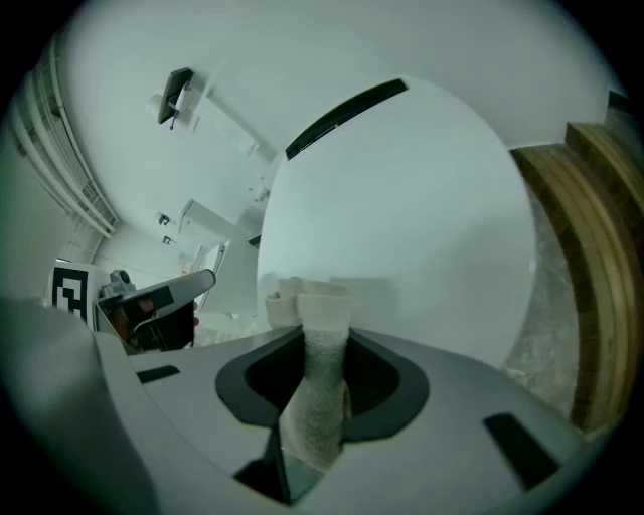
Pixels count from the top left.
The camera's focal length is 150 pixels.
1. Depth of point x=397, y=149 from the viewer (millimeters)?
roughly 148 millimeters
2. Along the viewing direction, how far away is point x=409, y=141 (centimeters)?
roughly 14.1 centimeters
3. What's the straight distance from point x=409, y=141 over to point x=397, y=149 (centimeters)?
roughly 1.8 centimeters
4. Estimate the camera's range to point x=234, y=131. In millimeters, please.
roughly 473 millimeters
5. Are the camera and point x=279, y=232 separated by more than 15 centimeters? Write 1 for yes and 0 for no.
1
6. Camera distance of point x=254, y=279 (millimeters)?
roughly 948 millimeters
